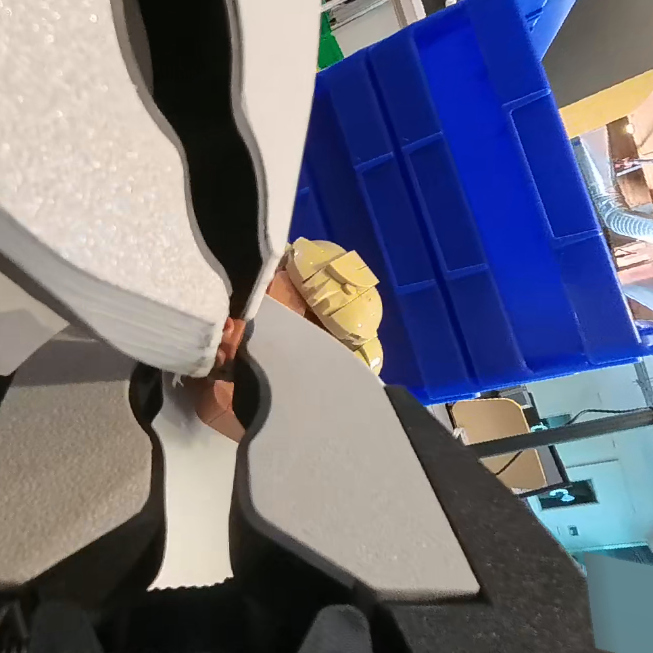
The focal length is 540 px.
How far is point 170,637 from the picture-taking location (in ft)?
0.468

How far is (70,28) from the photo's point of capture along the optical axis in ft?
0.160

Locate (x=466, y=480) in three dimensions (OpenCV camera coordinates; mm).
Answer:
(18, 22, 85)

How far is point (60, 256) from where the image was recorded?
5.4cm

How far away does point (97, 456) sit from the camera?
7.4 centimetres

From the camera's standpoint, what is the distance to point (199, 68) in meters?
0.073

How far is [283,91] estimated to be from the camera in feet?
0.267

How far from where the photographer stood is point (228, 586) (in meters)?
0.163

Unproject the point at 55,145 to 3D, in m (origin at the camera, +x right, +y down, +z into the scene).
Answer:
(-0.028, -0.019, 0.050)

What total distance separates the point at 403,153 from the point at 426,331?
10.0cm

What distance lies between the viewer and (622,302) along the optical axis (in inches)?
12.12

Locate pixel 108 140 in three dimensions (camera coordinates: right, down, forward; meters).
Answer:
(-0.024, -0.021, 0.056)

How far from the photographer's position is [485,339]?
1.050 feet
